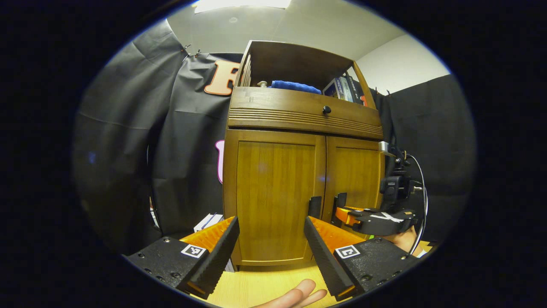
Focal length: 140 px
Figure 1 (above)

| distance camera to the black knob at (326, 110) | 352 millimeters |
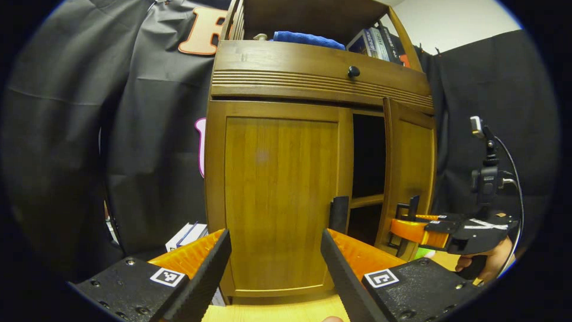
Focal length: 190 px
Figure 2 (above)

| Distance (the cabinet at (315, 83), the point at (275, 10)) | 541 millimeters |
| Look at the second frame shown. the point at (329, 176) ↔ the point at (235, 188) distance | 171 millimeters |
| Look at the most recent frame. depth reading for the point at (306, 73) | 325 millimeters |
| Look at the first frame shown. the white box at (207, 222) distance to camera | 363 millimeters |
